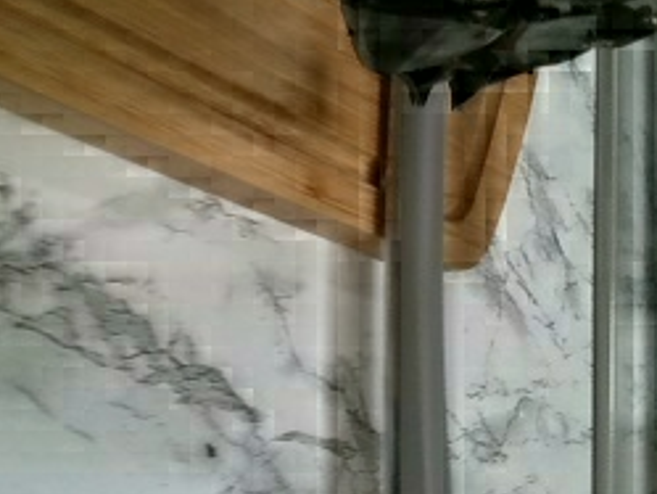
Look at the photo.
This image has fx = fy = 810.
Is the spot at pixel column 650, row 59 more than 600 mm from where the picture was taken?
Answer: No.
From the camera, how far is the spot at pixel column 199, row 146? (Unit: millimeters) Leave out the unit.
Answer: 207
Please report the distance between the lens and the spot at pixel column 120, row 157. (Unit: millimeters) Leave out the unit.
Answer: 212
